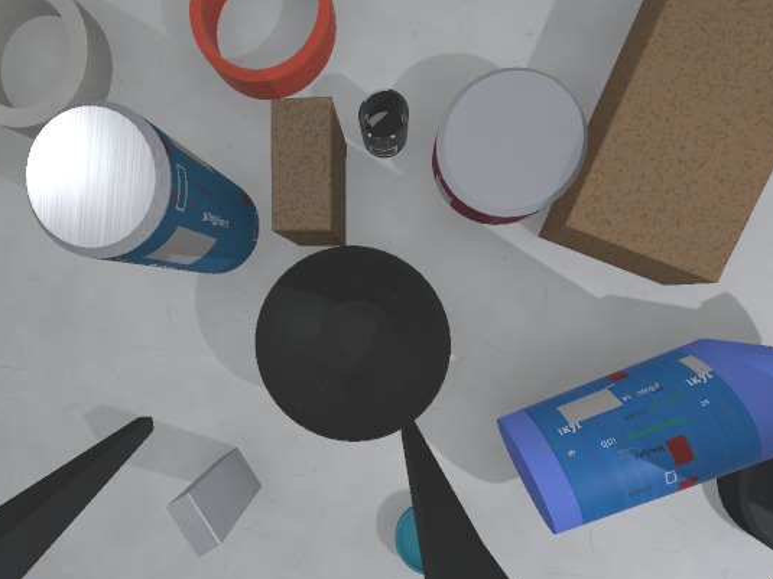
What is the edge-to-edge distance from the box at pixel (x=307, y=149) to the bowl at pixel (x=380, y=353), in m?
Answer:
0.006
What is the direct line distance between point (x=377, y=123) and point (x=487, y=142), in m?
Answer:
0.076
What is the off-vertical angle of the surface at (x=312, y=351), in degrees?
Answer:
46
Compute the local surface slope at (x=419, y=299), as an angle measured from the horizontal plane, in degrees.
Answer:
55
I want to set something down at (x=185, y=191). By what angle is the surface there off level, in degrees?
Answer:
90
